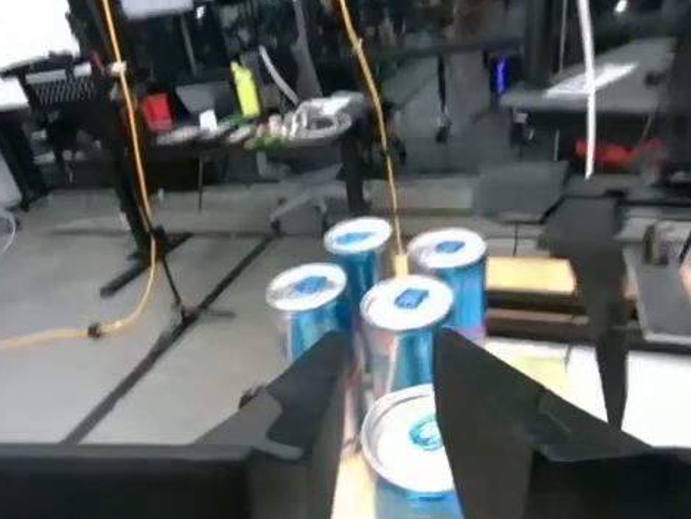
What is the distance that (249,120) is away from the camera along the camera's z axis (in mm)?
2055

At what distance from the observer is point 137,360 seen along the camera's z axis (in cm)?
198.0

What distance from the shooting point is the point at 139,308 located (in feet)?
7.698

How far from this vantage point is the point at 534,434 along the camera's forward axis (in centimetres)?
6.1

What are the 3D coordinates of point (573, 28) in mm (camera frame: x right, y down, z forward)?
(422, -426, 884)

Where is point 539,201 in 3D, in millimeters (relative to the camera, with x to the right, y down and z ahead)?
(70, -21, 173)

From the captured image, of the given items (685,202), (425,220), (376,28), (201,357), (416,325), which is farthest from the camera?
(376,28)

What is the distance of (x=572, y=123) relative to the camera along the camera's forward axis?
2.637ft

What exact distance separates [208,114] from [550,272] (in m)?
1.934

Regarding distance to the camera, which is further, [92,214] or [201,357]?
[92,214]

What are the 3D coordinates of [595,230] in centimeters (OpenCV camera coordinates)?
(8.8, -1.0, 16.8)

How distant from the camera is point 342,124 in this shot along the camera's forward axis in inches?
72.16

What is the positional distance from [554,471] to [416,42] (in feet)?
12.644

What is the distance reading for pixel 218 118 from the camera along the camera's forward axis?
86.08 inches

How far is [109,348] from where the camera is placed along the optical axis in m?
2.087

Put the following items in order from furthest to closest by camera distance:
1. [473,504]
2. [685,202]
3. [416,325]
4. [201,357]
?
[201,357] → [416,325] → [685,202] → [473,504]

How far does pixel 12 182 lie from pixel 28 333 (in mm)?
2023

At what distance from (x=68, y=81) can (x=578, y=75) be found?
185.4cm

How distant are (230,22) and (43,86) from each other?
1386 mm

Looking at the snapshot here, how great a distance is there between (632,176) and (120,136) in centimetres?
206.9

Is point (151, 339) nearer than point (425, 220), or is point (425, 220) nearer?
point (151, 339)

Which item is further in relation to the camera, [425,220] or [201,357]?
[425,220]

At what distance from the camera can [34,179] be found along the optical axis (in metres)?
3.772
